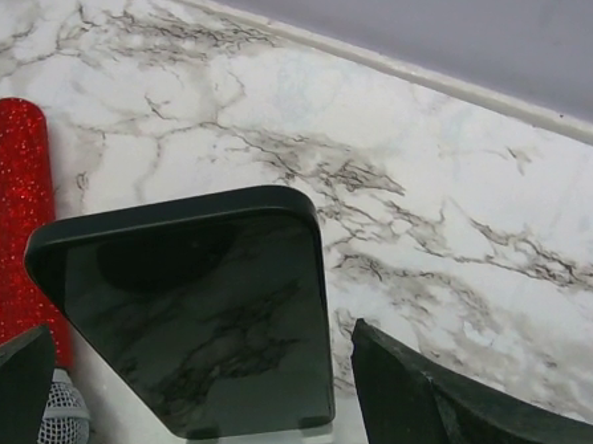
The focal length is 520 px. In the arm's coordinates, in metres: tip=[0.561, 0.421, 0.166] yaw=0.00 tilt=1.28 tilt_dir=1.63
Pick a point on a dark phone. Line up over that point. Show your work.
Dark phone: at (197, 294)
Spot straight below the gripper: (207, 346)
Gap right in the image: about 0.002 m
Gap up in the image: about 0.008 m
Image right, in the arm's axes = (cos(yaw), sin(yaw)) = (cos(0.00), sin(0.00)) = (1.000, 0.000)
Image up, in the arm's axes = (-sin(yaw), cos(yaw)) = (0.000, 1.000)
Move = gap right * image right + gap up * image up = 0.002 * (1.000, 0.000) + 0.008 * (0.000, 1.000) = (0.002, 0.008) m
Goal = tip + move = (0.561, 0.421) + (0.002, 0.008) = (0.563, 0.429) m
Length of the move = sqrt(0.002^2 + 0.008^2) = 0.008 m
Lined up to begin with (within 0.02 m)? 0.008 < 0.02, so yes
